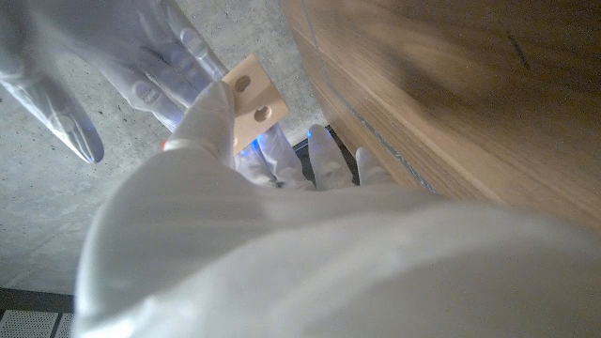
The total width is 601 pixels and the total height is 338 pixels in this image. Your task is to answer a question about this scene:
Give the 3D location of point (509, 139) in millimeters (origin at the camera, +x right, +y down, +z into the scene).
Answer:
(140, -21, 136)

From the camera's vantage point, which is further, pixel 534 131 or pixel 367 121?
pixel 367 121

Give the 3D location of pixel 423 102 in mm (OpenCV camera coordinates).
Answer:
(123, -64, 202)

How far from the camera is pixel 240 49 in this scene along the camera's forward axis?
1.989 ft

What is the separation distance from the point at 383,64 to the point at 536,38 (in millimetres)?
148

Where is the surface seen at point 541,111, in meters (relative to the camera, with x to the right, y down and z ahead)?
(0.131, -0.031, 0.112)

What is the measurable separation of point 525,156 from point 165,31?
0.932ft

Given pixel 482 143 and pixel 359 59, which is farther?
pixel 359 59

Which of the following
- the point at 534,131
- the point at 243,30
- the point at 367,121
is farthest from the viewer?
the point at 243,30

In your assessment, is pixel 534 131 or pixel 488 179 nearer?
pixel 534 131

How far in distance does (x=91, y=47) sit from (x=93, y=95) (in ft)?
1.894

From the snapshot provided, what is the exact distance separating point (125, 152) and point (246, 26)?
21.22 inches

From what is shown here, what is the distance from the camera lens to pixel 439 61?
15.8 cm

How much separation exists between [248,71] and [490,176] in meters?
0.199

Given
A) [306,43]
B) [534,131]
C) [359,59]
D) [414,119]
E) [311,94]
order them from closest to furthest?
[534,131] < [414,119] < [359,59] < [306,43] < [311,94]

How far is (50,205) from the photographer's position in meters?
0.724

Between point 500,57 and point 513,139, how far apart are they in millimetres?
49

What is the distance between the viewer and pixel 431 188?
10.86 inches

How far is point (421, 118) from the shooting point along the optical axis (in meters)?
0.220

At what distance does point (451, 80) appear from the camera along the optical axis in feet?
0.517

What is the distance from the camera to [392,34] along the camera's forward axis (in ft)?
0.635

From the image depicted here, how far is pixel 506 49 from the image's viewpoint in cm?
11.3

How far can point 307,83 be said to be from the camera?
2.410ft
